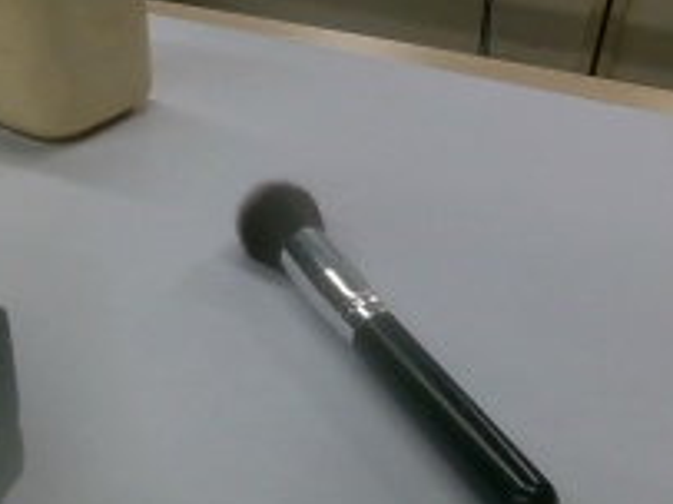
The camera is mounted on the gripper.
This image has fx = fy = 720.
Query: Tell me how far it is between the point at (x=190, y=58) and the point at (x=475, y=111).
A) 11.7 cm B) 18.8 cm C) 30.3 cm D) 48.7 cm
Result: B
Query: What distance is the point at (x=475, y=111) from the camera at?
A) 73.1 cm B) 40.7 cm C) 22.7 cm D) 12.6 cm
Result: B
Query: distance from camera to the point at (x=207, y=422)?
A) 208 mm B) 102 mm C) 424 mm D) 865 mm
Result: A
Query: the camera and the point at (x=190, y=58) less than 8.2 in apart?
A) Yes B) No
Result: B
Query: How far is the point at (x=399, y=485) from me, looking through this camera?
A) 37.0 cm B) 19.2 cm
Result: B
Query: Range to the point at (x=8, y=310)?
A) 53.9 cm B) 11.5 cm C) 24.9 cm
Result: C
